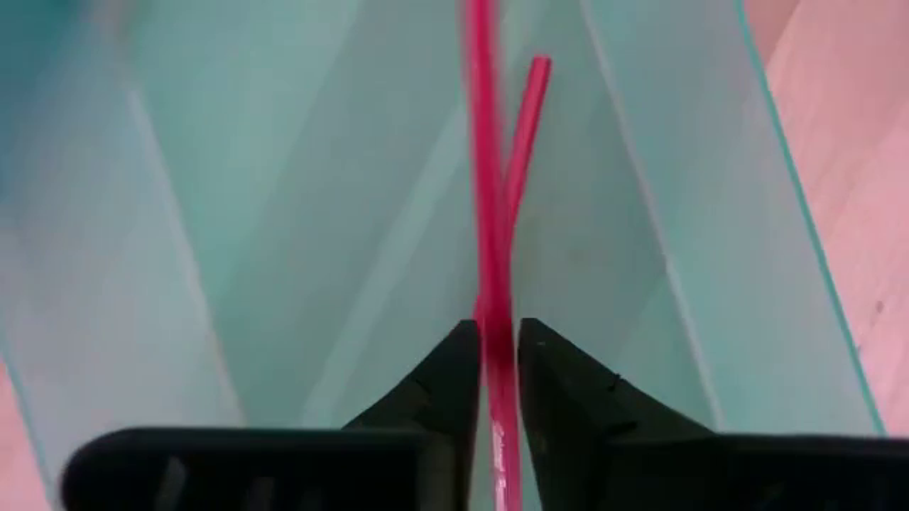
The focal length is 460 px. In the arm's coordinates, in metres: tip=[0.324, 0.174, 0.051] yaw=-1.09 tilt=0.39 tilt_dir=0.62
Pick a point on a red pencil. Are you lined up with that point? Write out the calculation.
Red pencil: pixel (487, 213)
Spot straight below the gripper: (496, 318)
Error right in the image: about -0.003 m
Error up in the image: about 0.038 m
Image right, in the arm's axes = (cos(yaw), sin(yaw)) = (cos(-1.09), sin(-1.09)) = (0.462, -0.887)
Image up, in the arm's axes = (-sin(yaw), cos(yaw)) = (0.887, 0.462)
Move = error right * image right + error up * image up = -0.003 * (0.462, -0.887) + 0.038 * (0.887, 0.462) = (0.032, 0.020) m
Goal = tip + move = (0.324, 0.174) + (0.032, 0.020) = (0.356, 0.194) m
Distance to move = sqrt(0.032^2 + 0.020^2) = 0.038 m
Lined up (within 0.02 m)? 0.038 >= 0.02, so no
